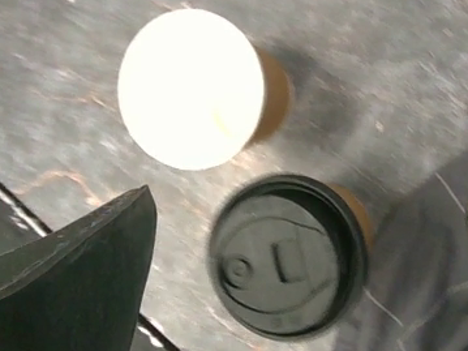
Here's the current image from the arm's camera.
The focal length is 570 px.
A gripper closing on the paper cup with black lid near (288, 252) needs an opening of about 84mm.
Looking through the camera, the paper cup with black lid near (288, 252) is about 291mm away.
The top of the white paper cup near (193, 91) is 95mm above the table.
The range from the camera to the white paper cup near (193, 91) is 313mm.
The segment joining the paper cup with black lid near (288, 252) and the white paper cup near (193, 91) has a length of 103mm.
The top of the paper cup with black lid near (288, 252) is 106mm above the table.
